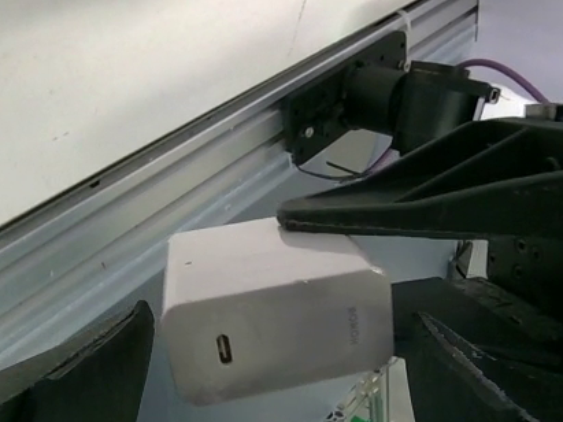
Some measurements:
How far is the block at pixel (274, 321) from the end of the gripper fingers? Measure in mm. Approx. 23 mm.
